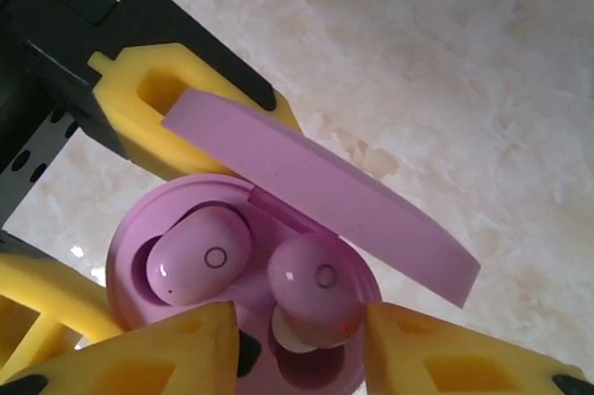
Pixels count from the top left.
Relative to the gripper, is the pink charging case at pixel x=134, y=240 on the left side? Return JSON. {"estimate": true}
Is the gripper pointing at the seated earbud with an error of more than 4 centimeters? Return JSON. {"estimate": false}
